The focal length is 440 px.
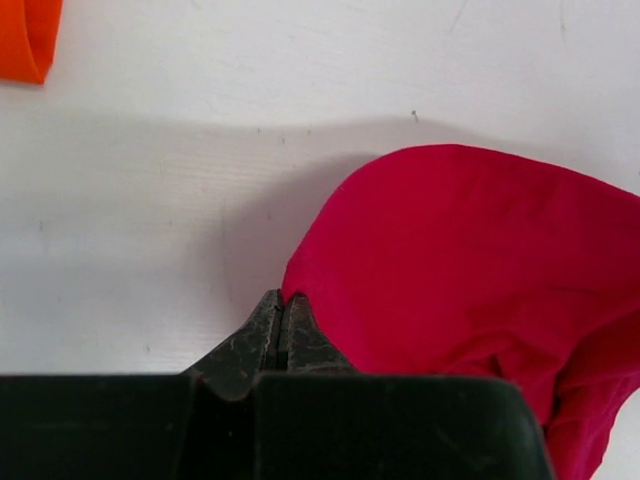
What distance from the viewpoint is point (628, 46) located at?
0.426 m

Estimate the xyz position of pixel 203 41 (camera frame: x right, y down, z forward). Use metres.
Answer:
(-0.076, -0.129, 0.284)

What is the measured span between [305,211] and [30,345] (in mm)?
194

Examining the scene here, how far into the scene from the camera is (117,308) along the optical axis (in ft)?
0.891

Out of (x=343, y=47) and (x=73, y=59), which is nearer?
(x=73, y=59)

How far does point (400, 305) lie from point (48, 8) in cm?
28.2

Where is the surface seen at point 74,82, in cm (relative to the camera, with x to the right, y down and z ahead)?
(-14.7, -9.4, 25.7)

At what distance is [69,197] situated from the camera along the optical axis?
25.9 centimetres

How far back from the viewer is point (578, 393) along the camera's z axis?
0.341 metres

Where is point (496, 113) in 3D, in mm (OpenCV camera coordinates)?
(147, -106, 374)

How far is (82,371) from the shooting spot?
0.266 meters

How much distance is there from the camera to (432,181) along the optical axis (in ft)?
0.957

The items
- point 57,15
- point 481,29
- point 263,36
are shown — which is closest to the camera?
point 57,15

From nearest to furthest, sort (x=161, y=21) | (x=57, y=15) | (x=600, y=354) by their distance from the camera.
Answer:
1. (x=57, y=15)
2. (x=161, y=21)
3. (x=600, y=354)

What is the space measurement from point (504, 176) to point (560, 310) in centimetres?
11.5

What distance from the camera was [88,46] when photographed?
259 mm

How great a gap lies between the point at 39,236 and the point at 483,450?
0.286 metres

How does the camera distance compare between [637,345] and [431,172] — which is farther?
[637,345]

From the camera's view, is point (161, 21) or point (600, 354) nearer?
point (161, 21)

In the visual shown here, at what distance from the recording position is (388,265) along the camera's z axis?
29.7 centimetres

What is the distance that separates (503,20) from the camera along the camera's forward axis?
37.1 cm

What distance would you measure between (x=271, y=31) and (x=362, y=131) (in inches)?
3.67

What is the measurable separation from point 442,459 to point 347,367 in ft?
0.179
